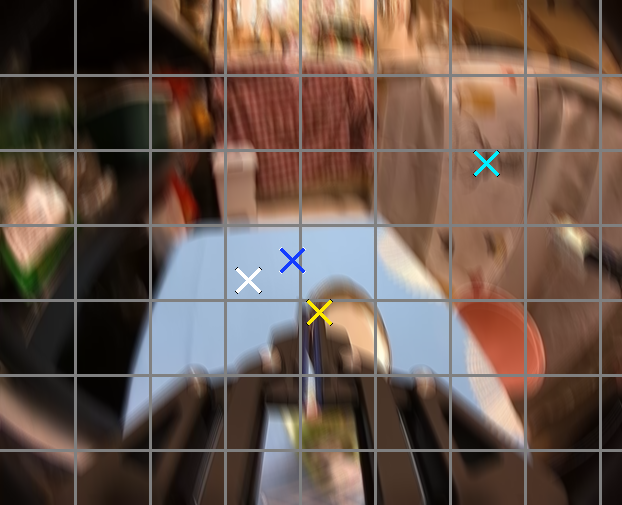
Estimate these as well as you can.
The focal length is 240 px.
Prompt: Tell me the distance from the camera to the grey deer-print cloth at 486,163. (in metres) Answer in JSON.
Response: {"estimate_m": 0.468}

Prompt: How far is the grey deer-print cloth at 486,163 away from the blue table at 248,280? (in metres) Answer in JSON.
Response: {"estimate_m": 0.627}

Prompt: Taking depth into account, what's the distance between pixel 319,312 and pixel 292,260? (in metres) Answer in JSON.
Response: {"estimate_m": 0.306}

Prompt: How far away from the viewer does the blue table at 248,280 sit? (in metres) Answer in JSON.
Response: {"estimate_m": 0.371}

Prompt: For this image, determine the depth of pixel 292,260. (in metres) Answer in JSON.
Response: {"estimate_m": 0.420}

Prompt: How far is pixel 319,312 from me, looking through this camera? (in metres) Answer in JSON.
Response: {"estimate_m": 0.117}

